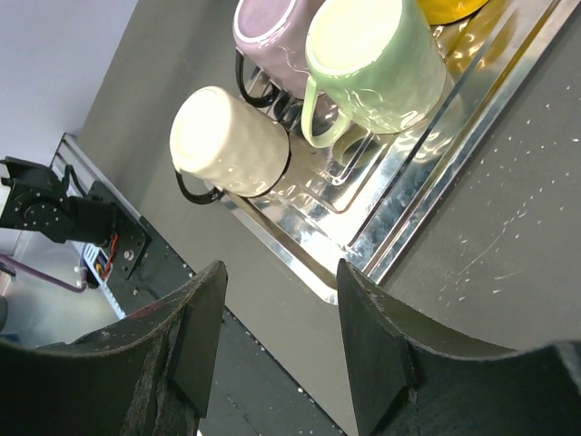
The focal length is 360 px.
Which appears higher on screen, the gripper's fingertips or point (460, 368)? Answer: The gripper's fingertips are higher in the photo.
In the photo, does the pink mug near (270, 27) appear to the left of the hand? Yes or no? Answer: Yes.
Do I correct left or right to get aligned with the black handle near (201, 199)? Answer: From what I can see, left.
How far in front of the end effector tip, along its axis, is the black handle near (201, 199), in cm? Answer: Roughly 19.0 cm ahead of the tips.
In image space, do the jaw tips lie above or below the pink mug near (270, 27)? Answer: The jaw tips appear below the pink mug near (270, 27) in the picture.
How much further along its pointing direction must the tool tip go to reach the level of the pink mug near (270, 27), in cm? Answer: The pink mug near (270, 27): 22.7 cm.
